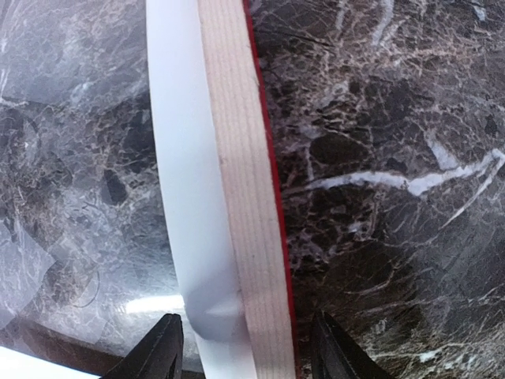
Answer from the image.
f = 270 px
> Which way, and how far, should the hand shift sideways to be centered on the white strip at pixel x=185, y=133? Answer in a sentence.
The lateral move that lines the hand up with the white strip at pixel x=185, y=133 is 2.2 centimetres left.
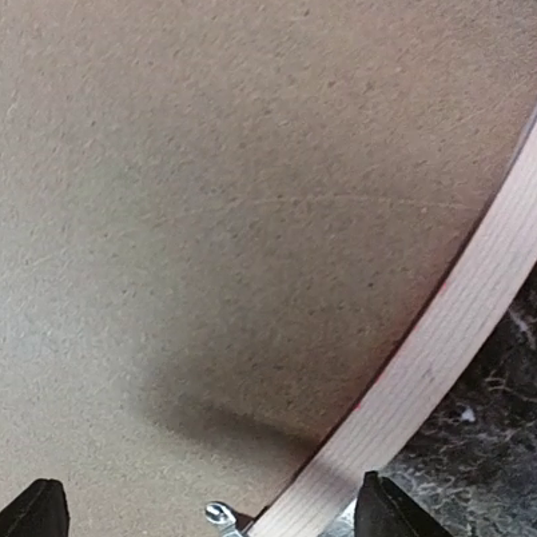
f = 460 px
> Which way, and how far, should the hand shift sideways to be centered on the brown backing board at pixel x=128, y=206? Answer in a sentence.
The lateral move that lines the hand up with the brown backing board at pixel x=128, y=206 is 2.2 centimetres left.
